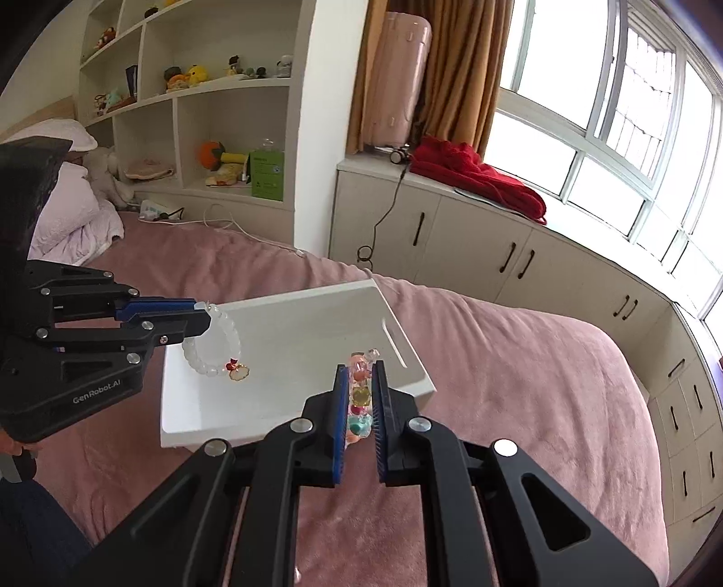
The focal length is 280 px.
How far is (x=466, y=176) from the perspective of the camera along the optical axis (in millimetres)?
836

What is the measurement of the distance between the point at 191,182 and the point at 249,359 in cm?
61.5

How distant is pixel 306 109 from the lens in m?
0.48

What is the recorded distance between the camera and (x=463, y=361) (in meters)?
0.41

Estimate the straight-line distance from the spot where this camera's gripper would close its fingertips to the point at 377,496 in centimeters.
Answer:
23.3

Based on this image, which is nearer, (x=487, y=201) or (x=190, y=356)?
(x=190, y=356)

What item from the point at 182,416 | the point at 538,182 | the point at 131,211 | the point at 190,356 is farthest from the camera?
the point at 538,182

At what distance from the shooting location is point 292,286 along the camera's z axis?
49.8 cm

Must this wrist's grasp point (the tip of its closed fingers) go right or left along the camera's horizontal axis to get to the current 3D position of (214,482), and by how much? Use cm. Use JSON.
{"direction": "left", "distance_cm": 3.8}

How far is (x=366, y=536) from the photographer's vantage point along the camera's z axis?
0.737 ft

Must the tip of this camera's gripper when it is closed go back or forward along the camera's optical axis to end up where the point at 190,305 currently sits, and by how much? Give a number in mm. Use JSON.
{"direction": "forward", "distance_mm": 33}

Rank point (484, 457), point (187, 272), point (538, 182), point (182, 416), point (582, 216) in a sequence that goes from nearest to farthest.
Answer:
point (484, 457), point (182, 416), point (187, 272), point (582, 216), point (538, 182)

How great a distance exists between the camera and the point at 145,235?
554 millimetres

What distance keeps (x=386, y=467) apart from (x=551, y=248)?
1.05 m

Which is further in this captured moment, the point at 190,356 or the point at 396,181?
the point at 396,181

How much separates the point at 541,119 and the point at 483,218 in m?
0.83

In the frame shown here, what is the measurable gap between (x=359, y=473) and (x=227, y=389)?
210 mm

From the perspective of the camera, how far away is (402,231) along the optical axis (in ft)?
3.10

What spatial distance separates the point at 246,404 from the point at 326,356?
0.14 m

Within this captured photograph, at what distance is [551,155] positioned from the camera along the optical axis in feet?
3.58

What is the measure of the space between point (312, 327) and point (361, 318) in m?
0.07

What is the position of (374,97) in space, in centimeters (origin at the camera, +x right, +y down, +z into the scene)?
(4.8, -72.2, 79.7)

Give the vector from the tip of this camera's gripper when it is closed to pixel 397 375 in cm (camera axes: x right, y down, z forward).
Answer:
(4.6, 6.2, 22.3)

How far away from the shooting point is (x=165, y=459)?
0.798ft

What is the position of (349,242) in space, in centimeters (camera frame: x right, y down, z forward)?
(-4.3, -21.6, 102.4)

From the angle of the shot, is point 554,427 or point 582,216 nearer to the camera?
point 554,427

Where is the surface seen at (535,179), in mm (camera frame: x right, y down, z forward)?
(969, -674, 1212)
